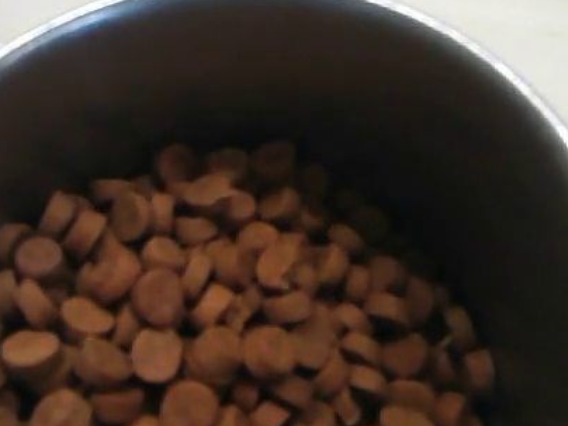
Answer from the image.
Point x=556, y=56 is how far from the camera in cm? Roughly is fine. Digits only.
53
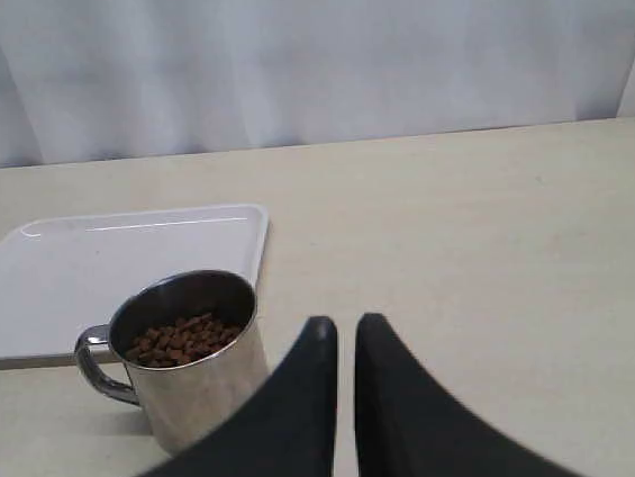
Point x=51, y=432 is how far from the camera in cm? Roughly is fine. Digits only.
37
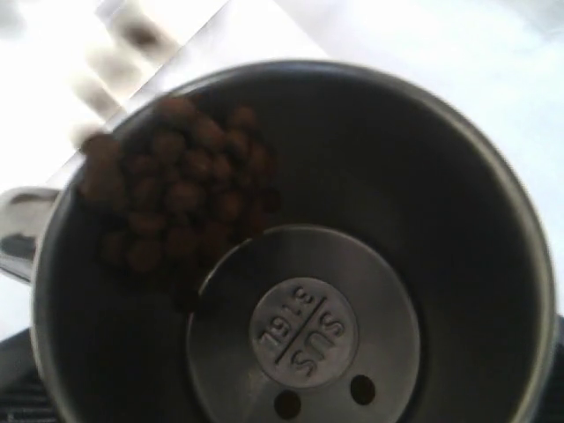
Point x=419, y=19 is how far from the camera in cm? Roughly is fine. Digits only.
59
